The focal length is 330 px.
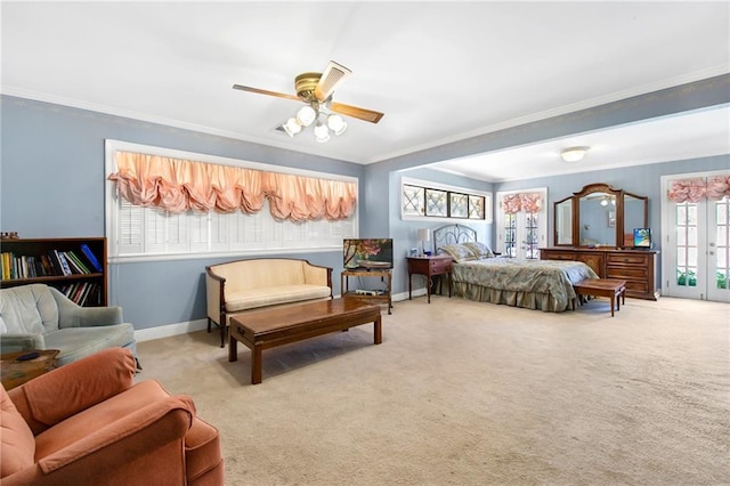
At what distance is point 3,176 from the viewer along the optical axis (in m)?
3.03

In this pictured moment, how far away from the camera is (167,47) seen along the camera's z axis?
94.7 inches

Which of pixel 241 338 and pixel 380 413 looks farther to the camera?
pixel 241 338

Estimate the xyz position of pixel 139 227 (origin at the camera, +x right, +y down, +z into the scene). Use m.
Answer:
(-2.62, -0.18, 3.79)

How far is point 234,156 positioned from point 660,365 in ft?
17.2

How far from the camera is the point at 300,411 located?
2.26 m

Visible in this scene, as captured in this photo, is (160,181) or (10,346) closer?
(10,346)

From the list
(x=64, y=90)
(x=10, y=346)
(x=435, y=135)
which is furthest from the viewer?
(x=435, y=135)

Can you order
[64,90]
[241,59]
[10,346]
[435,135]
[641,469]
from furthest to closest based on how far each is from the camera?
[435,135]
[64,90]
[241,59]
[10,346]
[641,469]

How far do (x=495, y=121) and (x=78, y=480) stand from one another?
446cm

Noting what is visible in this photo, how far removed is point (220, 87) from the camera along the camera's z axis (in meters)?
3.06

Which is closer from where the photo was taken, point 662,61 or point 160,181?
point 662,61

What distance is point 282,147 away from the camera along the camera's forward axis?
490 cm

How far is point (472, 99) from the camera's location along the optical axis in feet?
11.0

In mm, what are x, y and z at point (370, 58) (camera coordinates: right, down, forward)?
(40, -1443, 2555)

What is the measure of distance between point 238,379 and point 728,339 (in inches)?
203

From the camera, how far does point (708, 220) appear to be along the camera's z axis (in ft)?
18.6

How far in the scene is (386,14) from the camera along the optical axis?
205 centimetres

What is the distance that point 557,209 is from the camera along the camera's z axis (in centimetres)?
736

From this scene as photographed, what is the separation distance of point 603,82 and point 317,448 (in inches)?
148

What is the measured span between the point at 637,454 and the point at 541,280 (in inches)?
141

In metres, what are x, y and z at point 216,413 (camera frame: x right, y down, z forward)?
(-1.02, 1.17, 2.24)

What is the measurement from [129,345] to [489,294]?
5.16m
